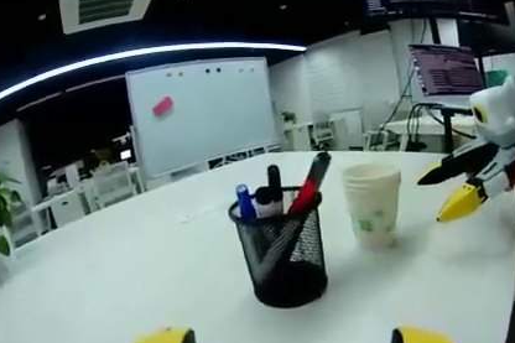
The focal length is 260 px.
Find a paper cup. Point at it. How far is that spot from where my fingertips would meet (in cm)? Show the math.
Where the fingertips would meet: at (288, 306), depth ~ 12.4 cm
Paper cup: at (370, 183), depth ~ 27.4 cm
Ahead = object depth - fingertip depth = 27.4 - 12.4 = 15.0 cm
Right of the fingertips ~ 8.6 cm
Down from the fingertips ~ -7.4 cm
Straight-line distance = sqrt(ahead**2 + right**2 + down**2) = sqrt(15.0**2 + 8.6**2 + (-7.4)**2) = 18.8 cm
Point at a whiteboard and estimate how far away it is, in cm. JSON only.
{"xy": [218, 115], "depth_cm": 139.7}
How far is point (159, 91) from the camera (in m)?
1.148
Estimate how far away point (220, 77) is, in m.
1.360
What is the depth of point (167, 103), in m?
1.194
